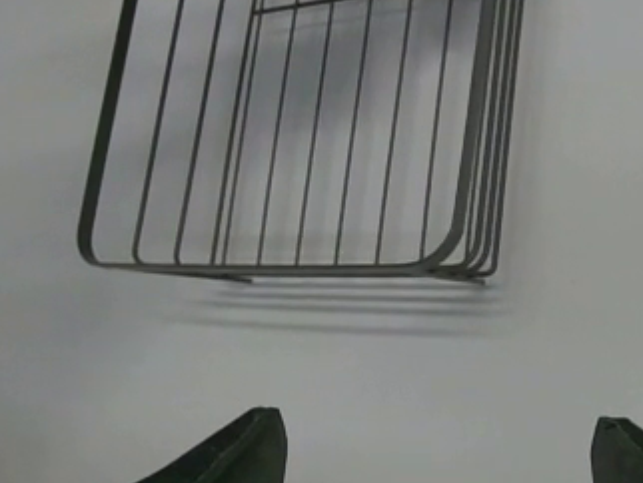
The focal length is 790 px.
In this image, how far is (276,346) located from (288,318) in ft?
0.066

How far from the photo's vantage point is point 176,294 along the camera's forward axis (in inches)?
23.30

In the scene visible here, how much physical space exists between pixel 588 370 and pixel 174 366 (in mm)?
299

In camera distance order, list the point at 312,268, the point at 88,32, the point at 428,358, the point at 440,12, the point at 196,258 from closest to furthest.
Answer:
1. the point at 312,268
2. the point at 428,358
3. the point at 440,12
4. the point at 196,258
5. the point at 88,32

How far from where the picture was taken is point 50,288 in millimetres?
671

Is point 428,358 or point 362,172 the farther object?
point 362,172

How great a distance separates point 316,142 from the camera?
1.801 ft

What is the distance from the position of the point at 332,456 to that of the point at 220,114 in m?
0.271

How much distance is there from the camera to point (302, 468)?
49.1 centimetres

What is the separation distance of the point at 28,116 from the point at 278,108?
0.281 meters

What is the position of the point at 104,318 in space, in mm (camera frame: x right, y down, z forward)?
(-163, 60, 626)

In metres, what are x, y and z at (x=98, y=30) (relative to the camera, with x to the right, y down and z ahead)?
(-0.186, -0.177, 0.725)

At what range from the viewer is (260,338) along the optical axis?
539 mm

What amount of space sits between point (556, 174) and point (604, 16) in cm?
9.9

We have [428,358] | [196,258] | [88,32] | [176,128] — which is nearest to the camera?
[428,358]

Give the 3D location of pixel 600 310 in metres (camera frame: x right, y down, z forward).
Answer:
(0.151, 0.037, 0.411)

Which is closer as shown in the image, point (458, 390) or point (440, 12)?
point (458, 390)

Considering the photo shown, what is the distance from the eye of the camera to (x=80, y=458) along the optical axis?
1.975ft

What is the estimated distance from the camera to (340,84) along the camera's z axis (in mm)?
551

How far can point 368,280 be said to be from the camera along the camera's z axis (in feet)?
1.652

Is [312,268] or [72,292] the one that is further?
[72,292]

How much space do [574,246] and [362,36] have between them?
0.715 ft

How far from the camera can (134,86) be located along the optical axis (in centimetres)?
67.5
